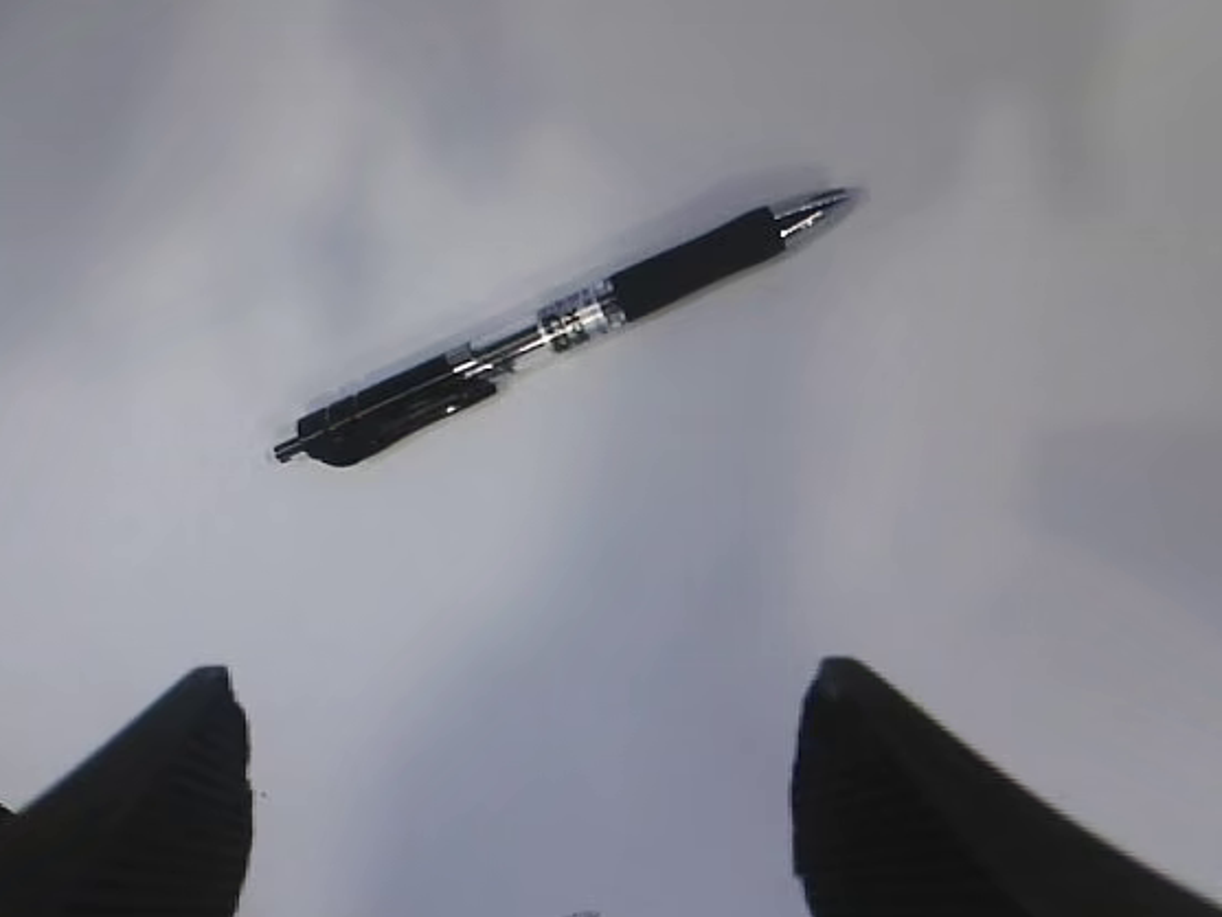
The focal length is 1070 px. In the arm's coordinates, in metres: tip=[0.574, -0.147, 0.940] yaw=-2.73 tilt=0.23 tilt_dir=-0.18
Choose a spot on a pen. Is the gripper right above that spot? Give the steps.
Pen: at (459, 378)
Going straight down, the gripper lands at: (616, 397)
Offset right in the image ≈ -0.036 m
Offset up in the image ≈ 0.005 m
Image right, in the arm's axes = (cos(yaw), sin(yaw)) = (cos(-2.73), sin(-2.73)) = (-0.916, -0.400)
Image up, in the arm's axes = (-sin(yaw), cos(yaw)) = (0.400, -0.916)
Move = offset right × image right + offset up × image up = -0.036 × (-0.916, -0.400) + 0.005 × (0.400, -0.916) = (0.035, 0.010) m
Target = tip + move = (0.574, -0.147) + (0.035, 0.010) = (0.609, -0.137) m
Distance to move = √(0.035² + 0.010²) = 0.036 m
Lined up (within 0.02 m)? 0.036 ≥ 0.02, so no
